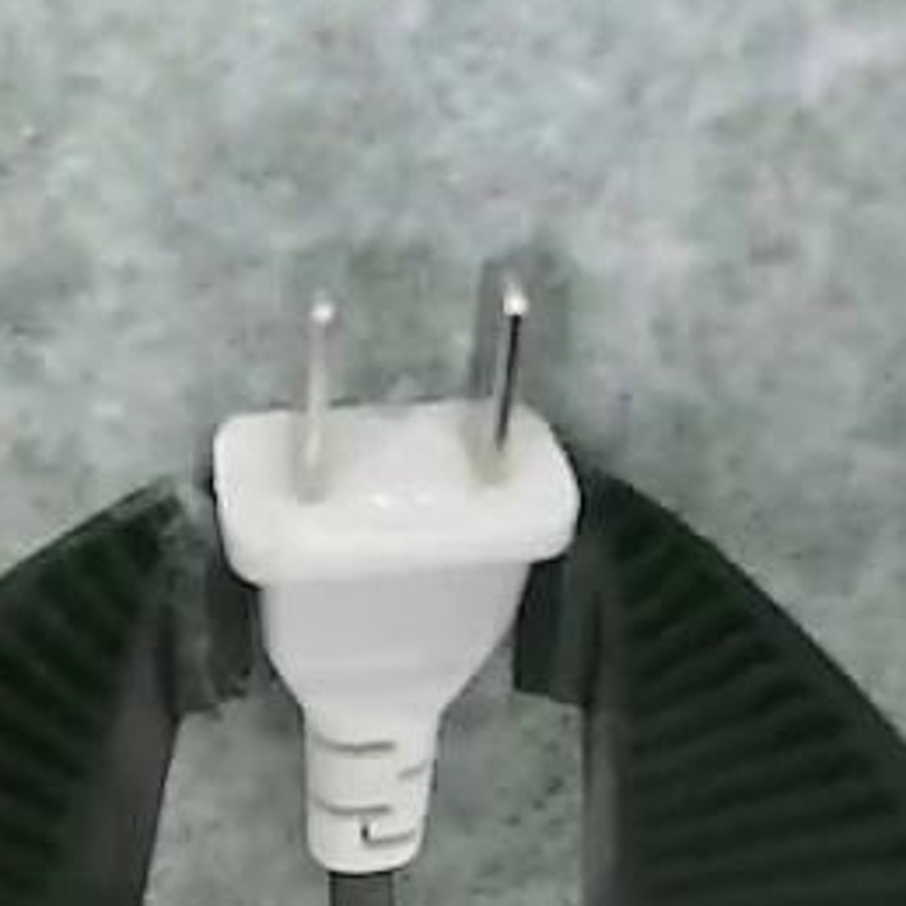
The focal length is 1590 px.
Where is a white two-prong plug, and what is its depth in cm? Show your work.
Pixel: (390, 533)
Edges: (264, 608), (571, 526)
Size in the image = √((571 - 264)² + (608 - 526)²) = 318 px
True size ≈ 2.3 cm
Depth = focal length × true size / size in the image = 1590 × 2.3 / 318 = 11.5 cm
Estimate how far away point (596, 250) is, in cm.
13.0
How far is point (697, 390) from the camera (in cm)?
13.6
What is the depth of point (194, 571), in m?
0.117
